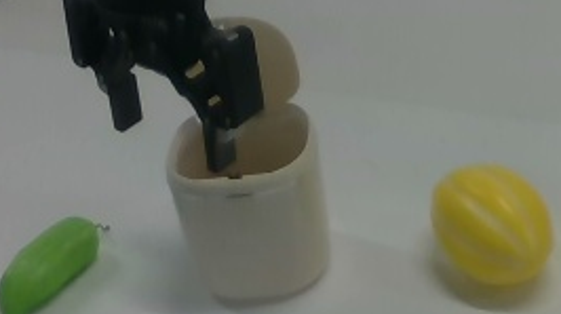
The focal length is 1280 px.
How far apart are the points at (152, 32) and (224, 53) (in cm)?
5.9
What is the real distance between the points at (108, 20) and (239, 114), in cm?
10.9
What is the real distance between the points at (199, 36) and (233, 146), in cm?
8.0
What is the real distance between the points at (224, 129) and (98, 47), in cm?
11.9
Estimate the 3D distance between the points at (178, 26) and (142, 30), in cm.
3.5
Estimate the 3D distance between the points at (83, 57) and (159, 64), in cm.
8.3
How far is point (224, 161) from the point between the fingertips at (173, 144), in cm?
5.4
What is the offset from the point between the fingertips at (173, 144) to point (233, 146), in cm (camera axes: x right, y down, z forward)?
4.3, 0.2, -3.8
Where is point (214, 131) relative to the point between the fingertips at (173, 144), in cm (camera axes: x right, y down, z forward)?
3.2, -0.7, -4.8
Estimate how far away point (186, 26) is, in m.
0.77
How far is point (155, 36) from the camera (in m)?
0.78
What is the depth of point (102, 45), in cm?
85.8
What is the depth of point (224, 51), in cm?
75.5
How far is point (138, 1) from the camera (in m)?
0.75
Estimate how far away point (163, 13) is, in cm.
75.7
